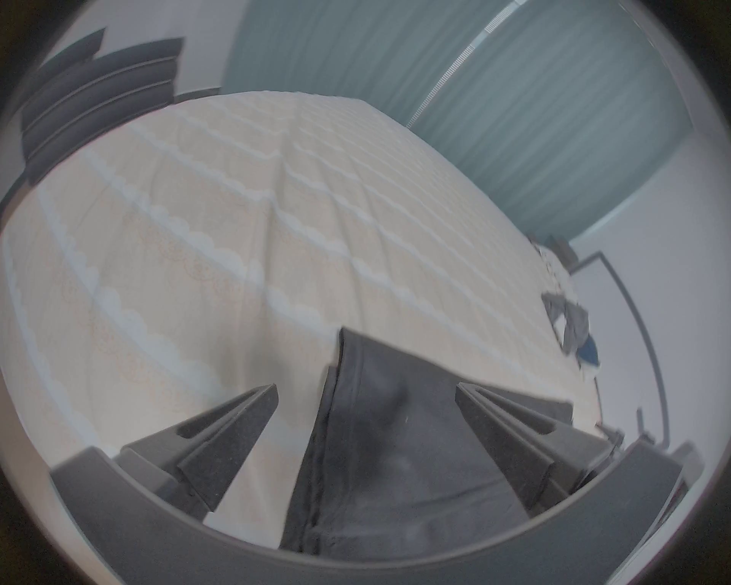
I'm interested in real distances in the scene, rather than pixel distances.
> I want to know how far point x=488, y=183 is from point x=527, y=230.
62.2 cm
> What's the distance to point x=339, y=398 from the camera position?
11.5 cm
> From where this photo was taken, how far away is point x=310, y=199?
20.2 cm
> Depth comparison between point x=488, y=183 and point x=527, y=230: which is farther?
Point x=527, y=230
